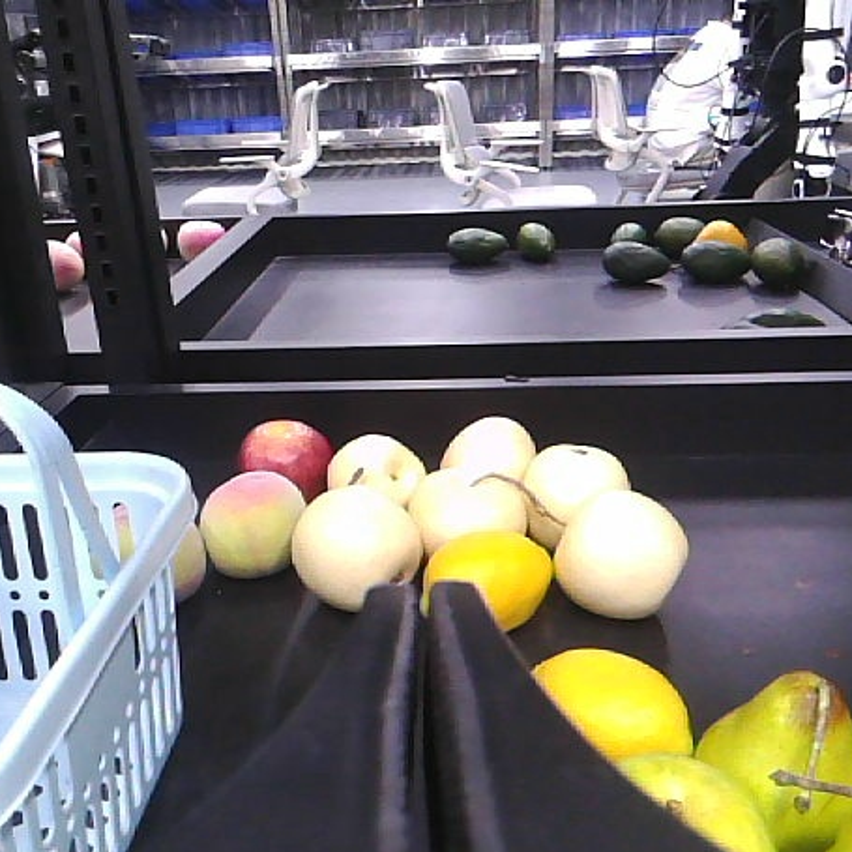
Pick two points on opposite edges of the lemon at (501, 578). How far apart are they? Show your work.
Physical span ≈ 7.4 cm
Opposite edges: (431, 557), (545, 592)
Apparent span = √((545 − 431)² + (592 − 557)²) = 119 px
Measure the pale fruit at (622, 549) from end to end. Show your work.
Physical span ≈ 7.9 cm
Opposite edges: (592, 611), (648, 499)
Apparent span = √((648 − 592)² + (611 − 499)²) = 125 px
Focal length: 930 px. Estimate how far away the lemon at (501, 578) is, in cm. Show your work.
Depth = focal length × physical span ÷ apparent span = 930 × 7.4 ÷ 119 = 57.8 cm
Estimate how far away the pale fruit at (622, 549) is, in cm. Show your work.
Depth = focal length × physical span ÷ apparent span = 930 × 7.9 ÷ 125 = 58.8 cm
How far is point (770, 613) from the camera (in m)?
0.59
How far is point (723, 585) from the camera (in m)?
0.62
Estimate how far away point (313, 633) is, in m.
0.60
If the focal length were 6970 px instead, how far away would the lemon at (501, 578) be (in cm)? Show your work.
Depth = focal length × physical span ÷ apparent span = 6970 × 7.4 ÷ 119 = 433.4 cm
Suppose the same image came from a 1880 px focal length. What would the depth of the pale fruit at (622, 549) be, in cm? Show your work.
Depth = focal length × physical span ÷ apparent span = 1880 × 7.9 ÷ 125 = 118.8 cm
